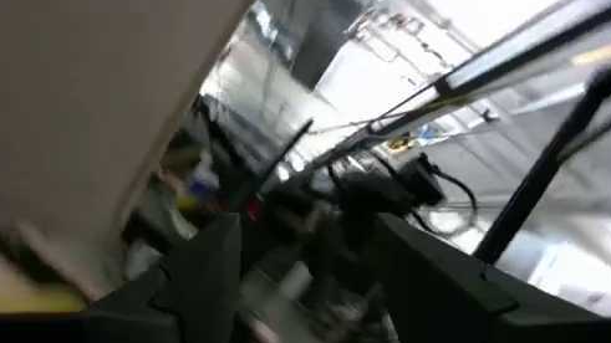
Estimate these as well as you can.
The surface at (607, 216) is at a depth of 284 cm.
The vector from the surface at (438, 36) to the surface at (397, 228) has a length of 270 cm.
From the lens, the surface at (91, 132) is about 20 cm away.
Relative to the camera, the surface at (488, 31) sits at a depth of 231 cm.
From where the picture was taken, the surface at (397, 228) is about 10 cm away.
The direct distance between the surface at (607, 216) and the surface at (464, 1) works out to 178 cm.
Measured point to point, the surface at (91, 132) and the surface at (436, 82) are 198 cm apart.
